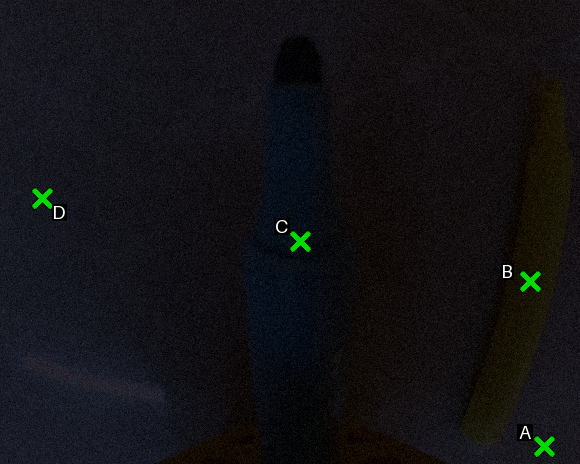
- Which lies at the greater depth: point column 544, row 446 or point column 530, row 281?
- The more distant is point column 544, row 446.
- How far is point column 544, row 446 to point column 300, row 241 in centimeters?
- Close to 17.6 cm.
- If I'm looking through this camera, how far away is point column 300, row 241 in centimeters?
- About 4.4 cm from the camera.
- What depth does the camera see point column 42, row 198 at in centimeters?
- Maybe 7.3 cm.
